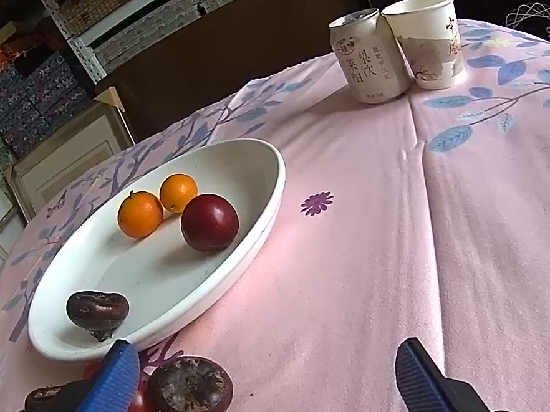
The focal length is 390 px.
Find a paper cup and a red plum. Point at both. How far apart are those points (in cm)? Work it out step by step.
Paper cup: pixel (428, 42), depth: about 29.1 cm
Red plum: pixel (208, 221), depth: about 25.6 cm
Difference across the image: about 24.7 cm
Depth difference = 29.1 - 25.6 = 3.5 cm
Straight-line distance = sqrt(difference across the image^2 + depth difference^2) = sqrt(24.7^2 + 3.5^2) = 24.9 cm
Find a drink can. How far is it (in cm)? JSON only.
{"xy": [362, 57], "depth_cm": 33.0}
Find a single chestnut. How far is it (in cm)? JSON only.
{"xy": [97, 309], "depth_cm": 24.5}
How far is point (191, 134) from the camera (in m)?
0.532
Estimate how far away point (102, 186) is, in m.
0.573
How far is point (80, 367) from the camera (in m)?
0.263
